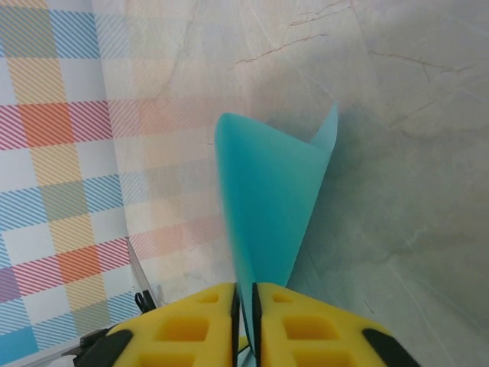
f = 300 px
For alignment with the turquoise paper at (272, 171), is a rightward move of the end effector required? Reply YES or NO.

YES

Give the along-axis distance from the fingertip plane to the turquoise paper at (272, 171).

approx. 3.8 centimeters

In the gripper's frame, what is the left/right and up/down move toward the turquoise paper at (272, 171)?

right by 1.0 centimeters; up by 2.6 centimeters

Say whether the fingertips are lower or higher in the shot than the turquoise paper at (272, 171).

lower

